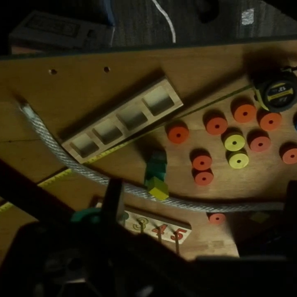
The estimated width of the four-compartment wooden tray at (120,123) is 6 cm.
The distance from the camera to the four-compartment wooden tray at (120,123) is 50 cm.
